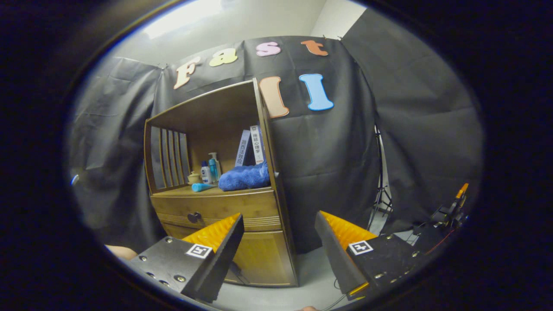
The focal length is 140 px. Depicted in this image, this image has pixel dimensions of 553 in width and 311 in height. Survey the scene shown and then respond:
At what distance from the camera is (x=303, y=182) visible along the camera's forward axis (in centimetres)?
75.8

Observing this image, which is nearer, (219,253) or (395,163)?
(219,253)

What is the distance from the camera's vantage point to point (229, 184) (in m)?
0.39

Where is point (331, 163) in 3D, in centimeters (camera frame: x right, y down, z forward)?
(28.3, 1.6, 75.5)

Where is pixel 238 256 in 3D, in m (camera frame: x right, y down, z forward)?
(-0.152, 0.398, 0.387)

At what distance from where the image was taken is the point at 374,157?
0.79 meters

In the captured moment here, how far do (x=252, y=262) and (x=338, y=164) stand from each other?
703 mm

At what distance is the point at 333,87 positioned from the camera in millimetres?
757

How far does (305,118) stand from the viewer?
0.77m

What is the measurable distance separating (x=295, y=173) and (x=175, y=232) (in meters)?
0.69

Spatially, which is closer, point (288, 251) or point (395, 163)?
point (288, 251)

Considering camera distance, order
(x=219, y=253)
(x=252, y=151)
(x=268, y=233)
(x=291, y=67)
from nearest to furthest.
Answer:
(x=219, y=253) → (x=268, y=233) → (x=252, y=151) → (x=291, y=67)

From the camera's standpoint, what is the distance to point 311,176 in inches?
29.83

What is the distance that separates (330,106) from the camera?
0.76m

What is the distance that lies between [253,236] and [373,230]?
107.2 cm

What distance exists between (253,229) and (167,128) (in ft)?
2.41

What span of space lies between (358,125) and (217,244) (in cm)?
91.3

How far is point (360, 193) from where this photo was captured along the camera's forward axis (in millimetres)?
810

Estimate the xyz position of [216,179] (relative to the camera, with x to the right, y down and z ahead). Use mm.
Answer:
(-344, 109, 701)

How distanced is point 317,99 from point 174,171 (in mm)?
954

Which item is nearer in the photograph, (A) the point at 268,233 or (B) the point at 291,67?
(A) the point at 268,233

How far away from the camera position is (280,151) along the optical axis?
76.7 centimetres

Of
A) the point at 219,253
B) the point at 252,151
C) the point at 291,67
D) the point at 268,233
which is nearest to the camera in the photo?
the point at 219,253
